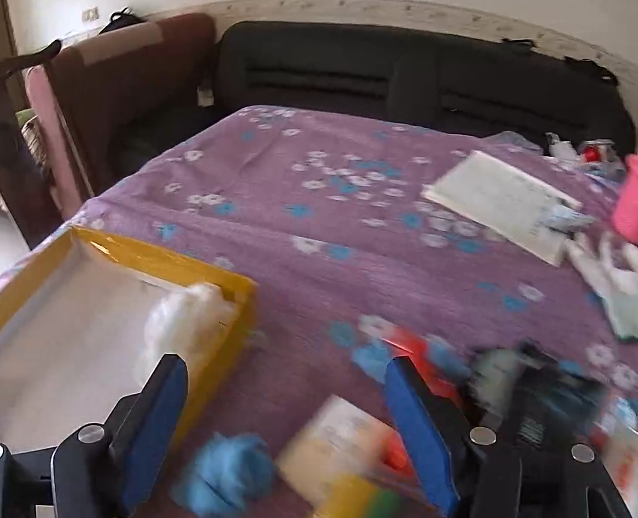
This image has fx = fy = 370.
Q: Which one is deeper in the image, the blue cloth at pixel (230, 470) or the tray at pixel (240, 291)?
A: tray
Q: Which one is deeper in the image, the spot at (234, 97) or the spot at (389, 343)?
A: spot at (234, 97)
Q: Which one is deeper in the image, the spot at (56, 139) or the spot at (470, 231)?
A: spot at (56, 139)
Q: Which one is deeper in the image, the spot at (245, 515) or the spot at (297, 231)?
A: spot at (297, 231)
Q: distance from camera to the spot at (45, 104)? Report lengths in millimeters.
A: 957
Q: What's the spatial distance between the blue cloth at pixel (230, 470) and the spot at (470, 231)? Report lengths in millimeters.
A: 347
